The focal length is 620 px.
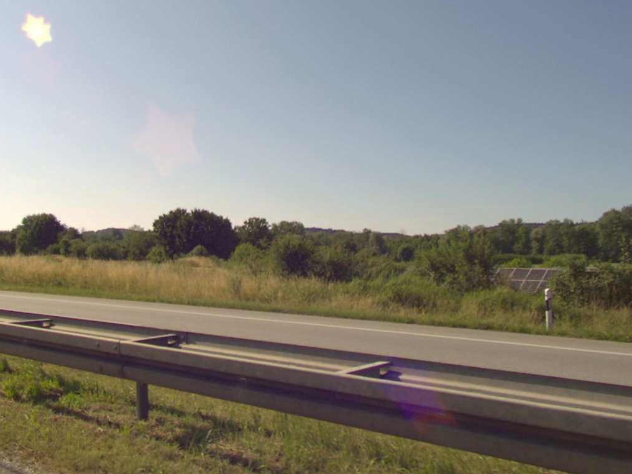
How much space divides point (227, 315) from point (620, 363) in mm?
9316

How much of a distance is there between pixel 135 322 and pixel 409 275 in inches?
666

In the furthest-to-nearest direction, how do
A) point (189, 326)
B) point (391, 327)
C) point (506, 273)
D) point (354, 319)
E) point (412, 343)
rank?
point (506, 273) → point (354, 319) → point (391, 327) → point (189, 326) → point (412, 343)

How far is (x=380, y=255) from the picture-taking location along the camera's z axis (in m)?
30.2

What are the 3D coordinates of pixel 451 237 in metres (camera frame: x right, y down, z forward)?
(5.65, 0.02, 27.93)

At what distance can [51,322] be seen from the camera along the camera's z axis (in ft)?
41.8

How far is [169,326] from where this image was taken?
12728 mm

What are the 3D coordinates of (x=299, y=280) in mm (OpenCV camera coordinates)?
(-815, 1936, 28660)

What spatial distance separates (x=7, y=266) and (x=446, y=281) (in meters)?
24.7

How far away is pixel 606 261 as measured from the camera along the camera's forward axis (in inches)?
935

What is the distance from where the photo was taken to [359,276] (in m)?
29.4

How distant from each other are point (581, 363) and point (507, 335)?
3.88 metres

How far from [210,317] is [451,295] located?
12.7 m

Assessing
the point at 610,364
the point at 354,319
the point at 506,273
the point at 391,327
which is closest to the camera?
the point at 610,364

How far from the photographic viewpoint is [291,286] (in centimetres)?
2598

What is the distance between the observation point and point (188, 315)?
51.9 feet

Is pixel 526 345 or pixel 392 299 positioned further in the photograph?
pixel 392 299

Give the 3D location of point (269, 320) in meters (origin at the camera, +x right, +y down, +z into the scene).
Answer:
(-1.19, 2.03, 15.56)

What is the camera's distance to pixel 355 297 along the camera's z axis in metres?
24.5

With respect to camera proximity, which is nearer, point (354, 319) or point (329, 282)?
point (354, 319)

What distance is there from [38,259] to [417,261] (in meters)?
25.1

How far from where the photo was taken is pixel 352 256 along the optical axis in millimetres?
30160

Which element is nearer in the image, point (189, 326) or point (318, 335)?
point (318, 335)
